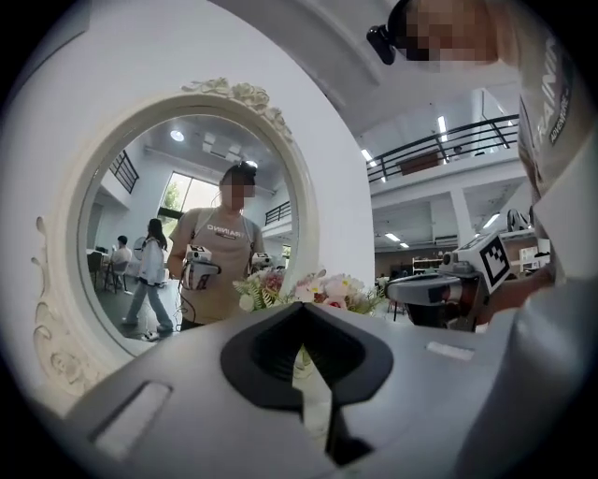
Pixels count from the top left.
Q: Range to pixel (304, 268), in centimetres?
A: 32.9 centimetres
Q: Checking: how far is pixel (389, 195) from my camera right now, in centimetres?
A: 235.3 centimetres
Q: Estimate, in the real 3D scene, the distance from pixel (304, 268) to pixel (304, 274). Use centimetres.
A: 1.6 centimetres
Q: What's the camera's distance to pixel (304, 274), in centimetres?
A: 32.2 centimetres
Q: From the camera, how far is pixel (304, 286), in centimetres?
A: 22.7 centimetres
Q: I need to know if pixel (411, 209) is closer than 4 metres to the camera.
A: yes
